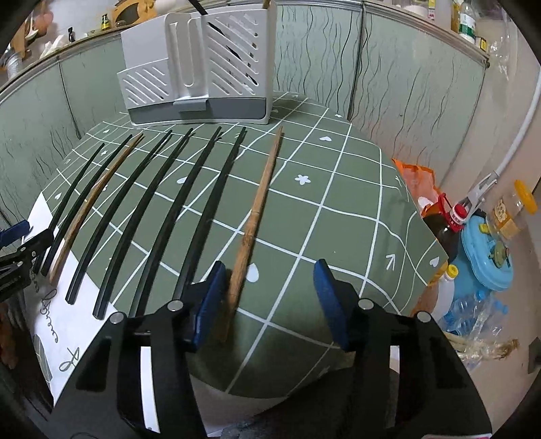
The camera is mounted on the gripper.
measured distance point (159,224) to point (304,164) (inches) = 5.8
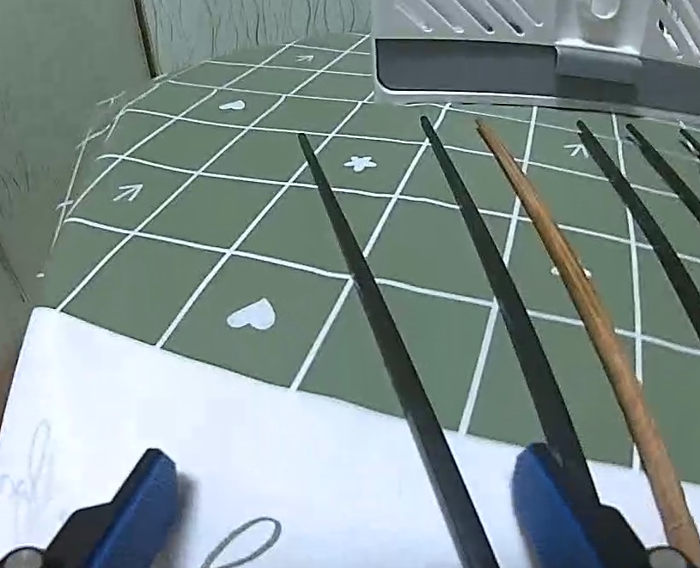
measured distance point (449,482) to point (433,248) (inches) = 3.6
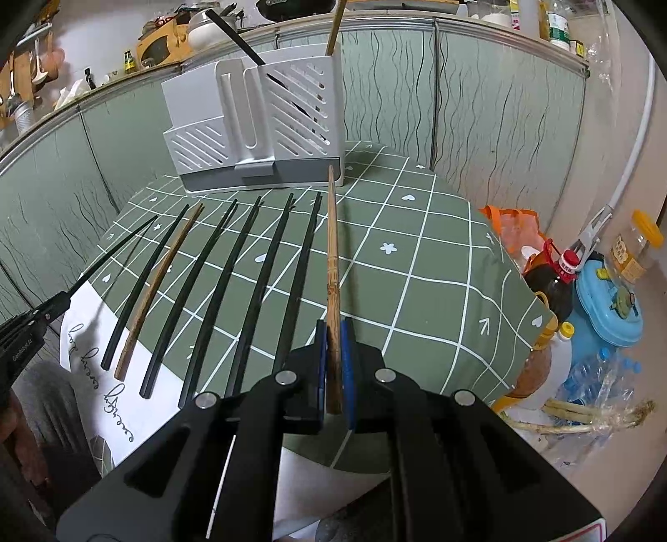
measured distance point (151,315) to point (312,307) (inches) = 5.9
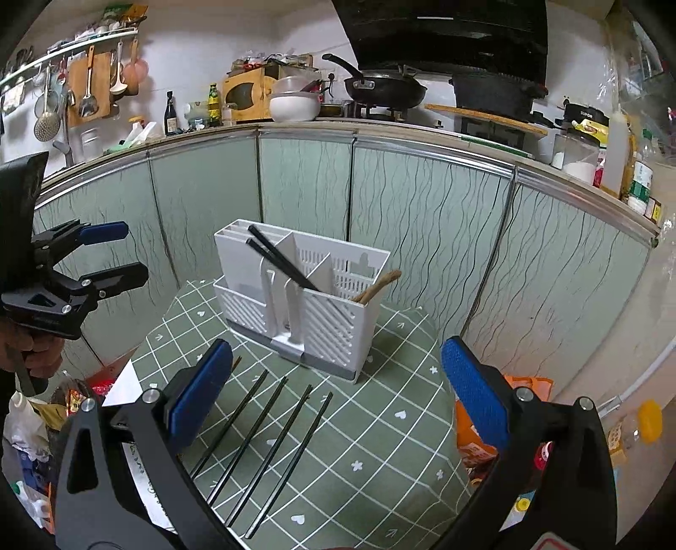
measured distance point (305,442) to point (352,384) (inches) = 4.6
